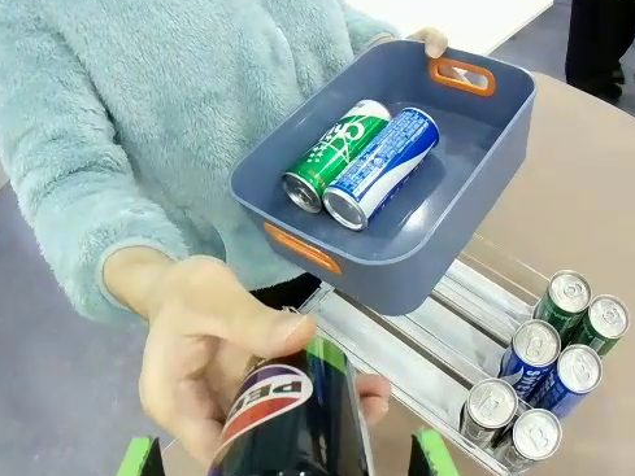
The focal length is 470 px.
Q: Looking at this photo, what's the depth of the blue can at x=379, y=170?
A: 40.6 cm
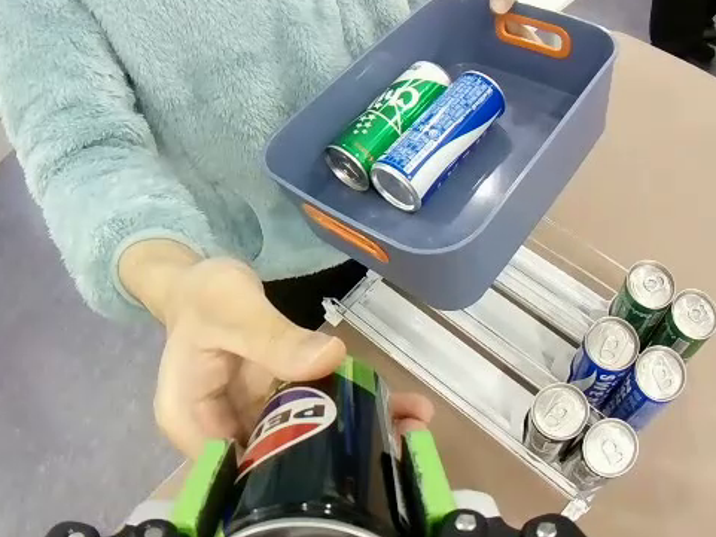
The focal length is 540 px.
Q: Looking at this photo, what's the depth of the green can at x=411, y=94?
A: 43.8 cm
